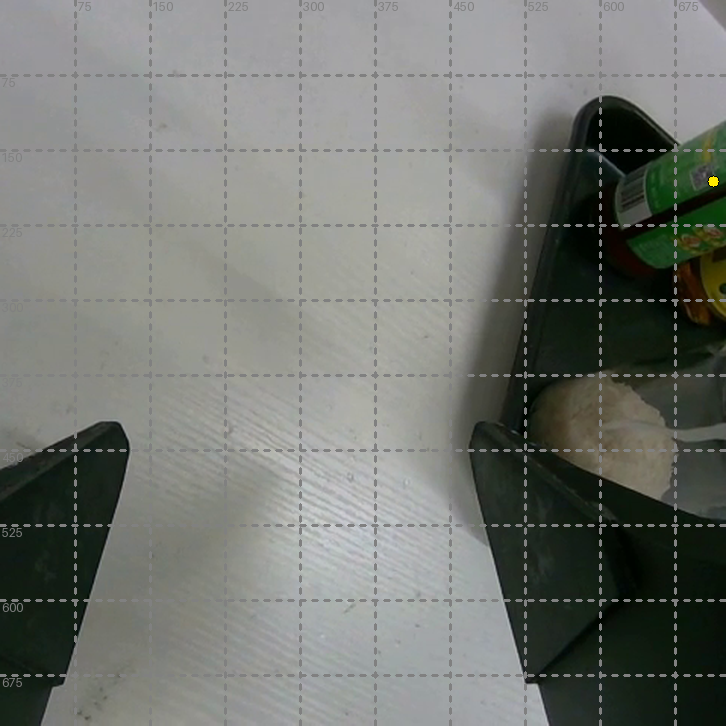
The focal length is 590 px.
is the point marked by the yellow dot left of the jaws no
